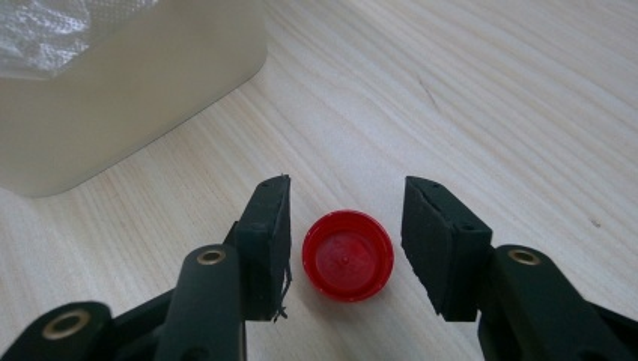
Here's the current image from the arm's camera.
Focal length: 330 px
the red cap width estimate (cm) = 3.3
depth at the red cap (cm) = 12.4
